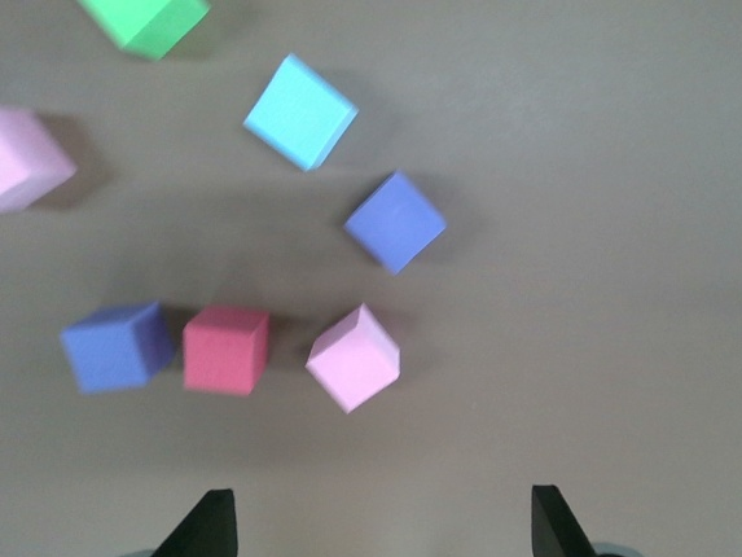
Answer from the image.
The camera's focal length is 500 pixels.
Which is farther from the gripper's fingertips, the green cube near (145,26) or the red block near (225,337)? green cube
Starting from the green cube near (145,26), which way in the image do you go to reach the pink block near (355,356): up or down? down
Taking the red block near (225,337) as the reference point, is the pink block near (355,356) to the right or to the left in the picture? right
